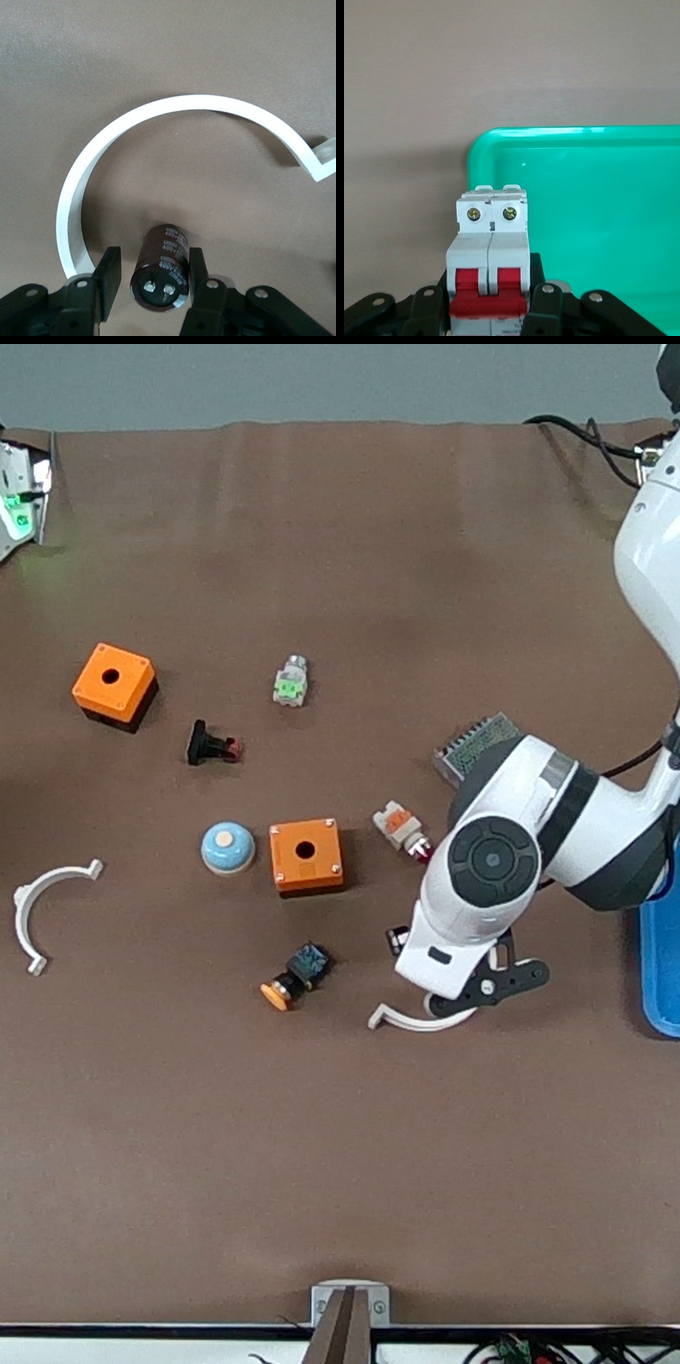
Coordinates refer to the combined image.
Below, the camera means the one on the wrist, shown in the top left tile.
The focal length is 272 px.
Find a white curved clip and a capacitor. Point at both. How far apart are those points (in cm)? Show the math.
White curved clip: at (155, 112), depth ~ 13.8 cm
Capacitor: at (161, 269), depth ~ 13.3 cm
Gap in the image plane ~ 7.8 cm
Depth gap = 13.8 - 13.3 = 0.5 cm
Total distance = sqrt(gap in the image plane**2 + depth gap**2) = sqrt(7.8**2 + 0.5**2) = 7.8 cm
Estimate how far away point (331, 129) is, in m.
0.163
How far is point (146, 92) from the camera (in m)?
0.159
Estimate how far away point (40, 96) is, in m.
0.160
